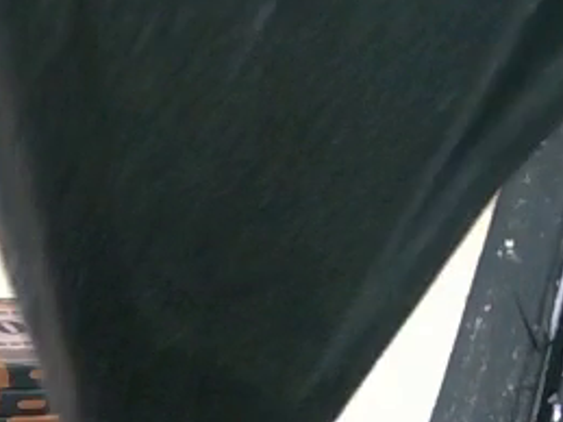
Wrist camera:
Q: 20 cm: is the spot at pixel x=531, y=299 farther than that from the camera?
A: Yes.
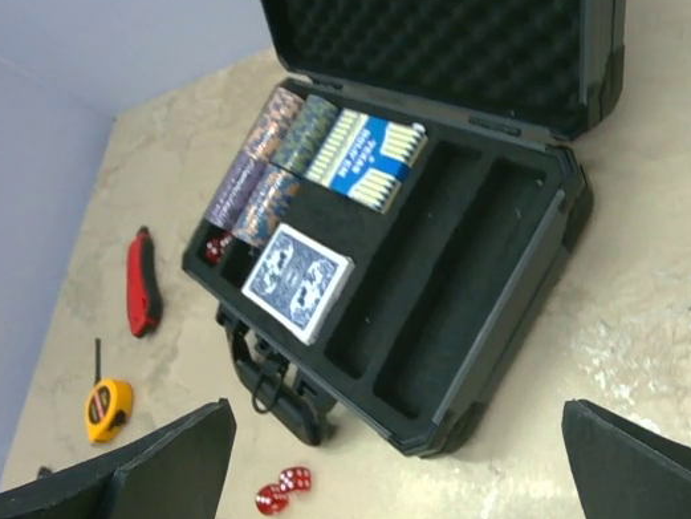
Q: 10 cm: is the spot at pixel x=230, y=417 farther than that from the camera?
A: Yes.
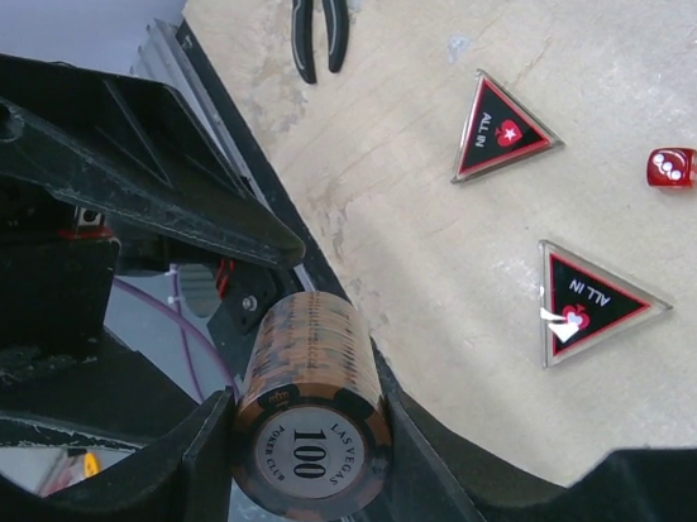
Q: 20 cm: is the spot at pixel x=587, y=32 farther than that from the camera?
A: Yes.
